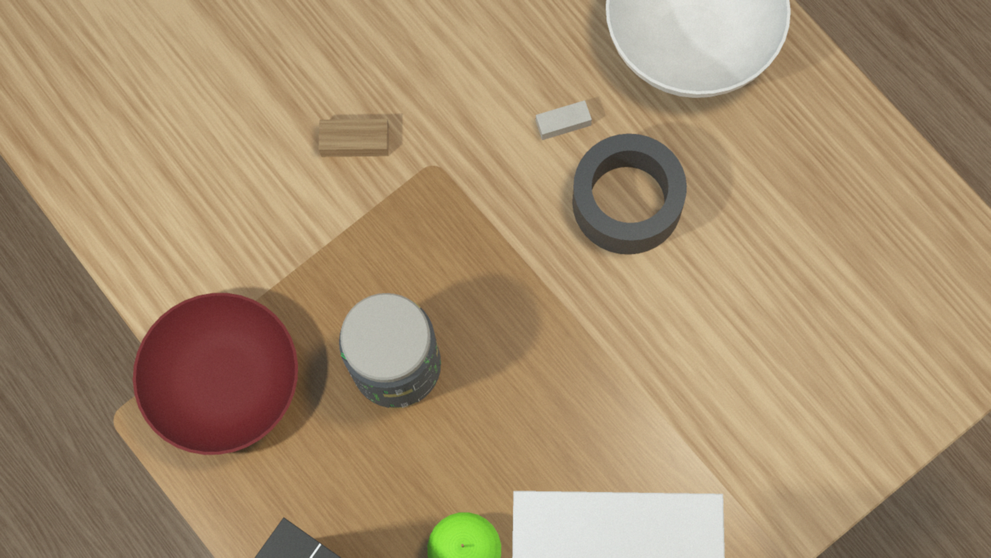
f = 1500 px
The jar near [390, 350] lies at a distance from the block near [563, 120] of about 1.1 ft.
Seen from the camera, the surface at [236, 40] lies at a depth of 5.2 ft.
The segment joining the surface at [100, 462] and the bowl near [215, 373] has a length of 3.3 ft.
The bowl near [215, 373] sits 4.9 ft from the camera.
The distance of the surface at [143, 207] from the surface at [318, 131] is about 0.6 ft.
